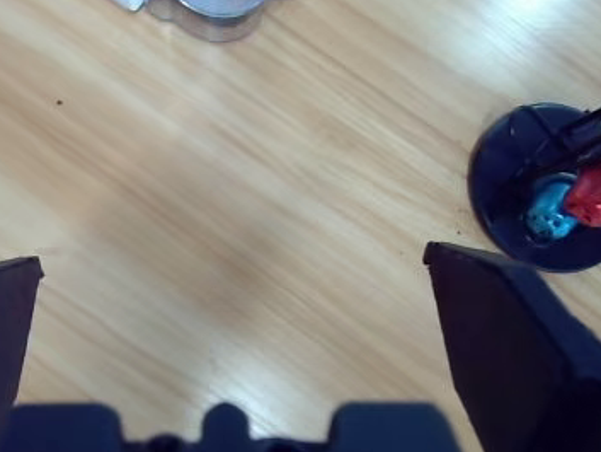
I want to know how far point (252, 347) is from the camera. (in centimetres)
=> 29.6
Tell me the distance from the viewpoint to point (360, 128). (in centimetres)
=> 34.3
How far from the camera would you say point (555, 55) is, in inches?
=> 15.2
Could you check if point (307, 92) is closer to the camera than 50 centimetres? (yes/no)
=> yes
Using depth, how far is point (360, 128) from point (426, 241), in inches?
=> 3.3
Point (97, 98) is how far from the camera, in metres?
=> 0.308
